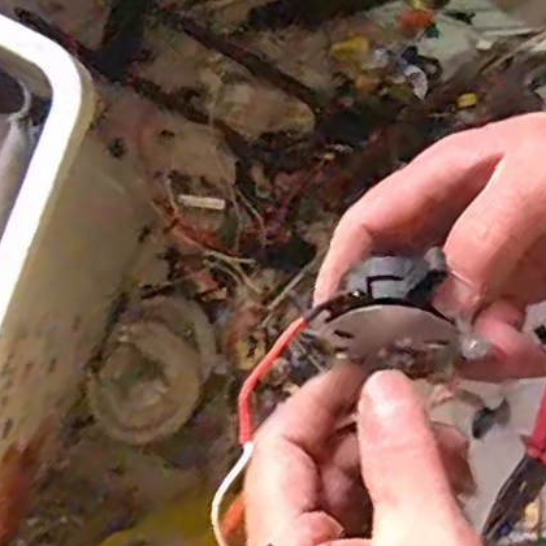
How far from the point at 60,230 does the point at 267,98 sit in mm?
228

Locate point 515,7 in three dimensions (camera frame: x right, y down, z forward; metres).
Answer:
(0.241, -0.264, 0.746)

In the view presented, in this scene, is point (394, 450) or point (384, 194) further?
point (384, 194)

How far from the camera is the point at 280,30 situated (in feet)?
2.439

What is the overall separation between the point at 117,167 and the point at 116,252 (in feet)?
0.263

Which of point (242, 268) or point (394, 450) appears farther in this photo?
point (242, 268)

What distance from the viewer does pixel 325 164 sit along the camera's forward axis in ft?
2.469

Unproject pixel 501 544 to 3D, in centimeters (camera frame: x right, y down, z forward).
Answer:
(19.5, 22.9, 69.3)

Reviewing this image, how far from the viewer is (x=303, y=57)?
745 mm

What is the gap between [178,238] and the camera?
0.741 m

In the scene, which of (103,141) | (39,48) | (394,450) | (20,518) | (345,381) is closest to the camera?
(394,450)

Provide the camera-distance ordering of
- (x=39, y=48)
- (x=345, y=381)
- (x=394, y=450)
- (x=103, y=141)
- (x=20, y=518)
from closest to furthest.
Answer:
(x=394, y=450)
(x=345, y=381)
(x=39, y=48)
(x=20, y=518)
(x=103, y=141)

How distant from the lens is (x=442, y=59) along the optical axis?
749mm

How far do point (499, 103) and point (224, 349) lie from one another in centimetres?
34.6

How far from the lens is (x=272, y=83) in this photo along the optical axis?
752 mm

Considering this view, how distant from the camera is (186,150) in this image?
2.463 feet

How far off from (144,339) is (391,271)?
47.7 centimetres

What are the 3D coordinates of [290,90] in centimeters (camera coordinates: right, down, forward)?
(1.7, -17.8, 75.1)

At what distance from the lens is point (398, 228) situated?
0.296 metres

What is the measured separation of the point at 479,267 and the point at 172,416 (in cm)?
49.5

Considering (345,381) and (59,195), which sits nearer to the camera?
(345,381)

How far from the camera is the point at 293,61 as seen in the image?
2.453 feet

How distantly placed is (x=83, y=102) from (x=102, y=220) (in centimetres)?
28.3
